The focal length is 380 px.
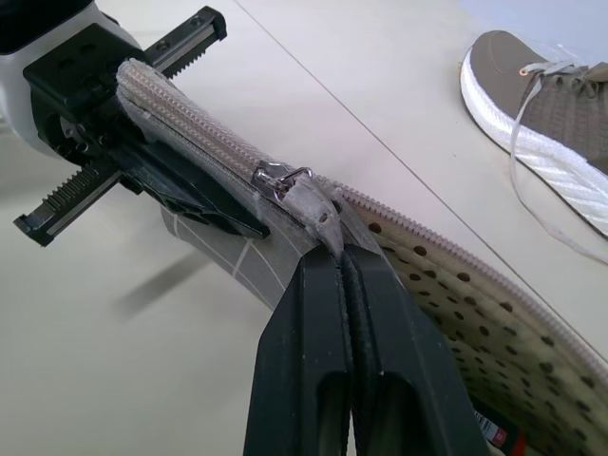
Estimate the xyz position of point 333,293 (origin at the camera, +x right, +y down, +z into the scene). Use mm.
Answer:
(7, 12, 69)

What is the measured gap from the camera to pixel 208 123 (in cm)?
10.0

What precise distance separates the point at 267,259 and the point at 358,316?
55mm

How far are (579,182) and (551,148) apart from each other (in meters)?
0.037

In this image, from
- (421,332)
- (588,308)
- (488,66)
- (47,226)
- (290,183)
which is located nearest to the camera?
(421,332)

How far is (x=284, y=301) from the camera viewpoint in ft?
0.234

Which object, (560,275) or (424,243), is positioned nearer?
(424,243)

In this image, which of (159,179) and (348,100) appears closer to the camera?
(159,179)

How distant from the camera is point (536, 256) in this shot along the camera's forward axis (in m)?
0.298

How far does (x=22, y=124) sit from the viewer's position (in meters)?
0.142

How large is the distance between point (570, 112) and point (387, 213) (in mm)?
329

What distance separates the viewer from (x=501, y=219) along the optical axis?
31.4 centimetres

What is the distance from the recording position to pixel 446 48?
1.552 feet

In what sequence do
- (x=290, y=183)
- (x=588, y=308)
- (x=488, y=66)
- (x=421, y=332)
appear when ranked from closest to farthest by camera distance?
(x=421, y=332), (x=290, y=183), (x=588, y=308), (x=488, y=66)

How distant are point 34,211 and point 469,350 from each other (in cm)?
15.7

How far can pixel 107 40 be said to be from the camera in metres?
0.138

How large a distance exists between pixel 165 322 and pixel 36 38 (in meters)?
0.135

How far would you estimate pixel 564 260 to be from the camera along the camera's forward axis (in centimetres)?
30.4

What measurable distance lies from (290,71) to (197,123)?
0.992 ft

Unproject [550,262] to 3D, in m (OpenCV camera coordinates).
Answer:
(0.202, 0.027, 0.299)

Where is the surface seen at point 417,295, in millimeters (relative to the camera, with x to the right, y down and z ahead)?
(34, 19, 107)

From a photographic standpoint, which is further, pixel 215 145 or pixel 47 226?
pixel 47 226

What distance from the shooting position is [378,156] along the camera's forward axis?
32.8 cm
